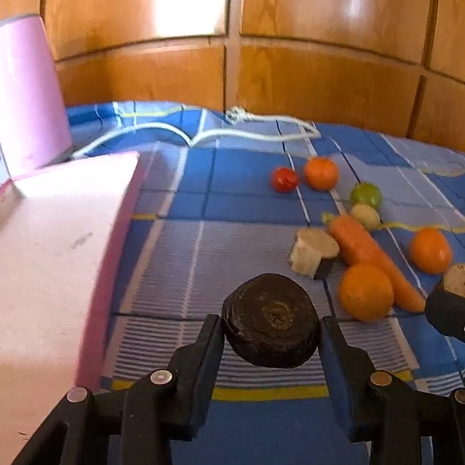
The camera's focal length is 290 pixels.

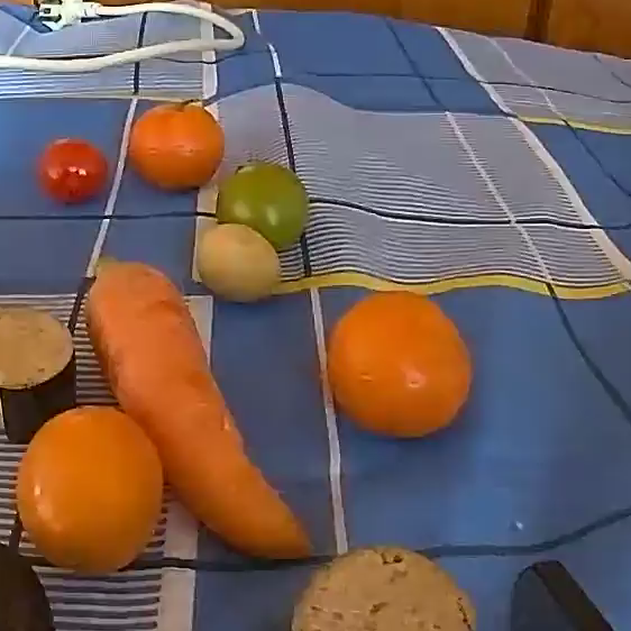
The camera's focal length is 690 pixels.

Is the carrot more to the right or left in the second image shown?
left
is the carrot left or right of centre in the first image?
right
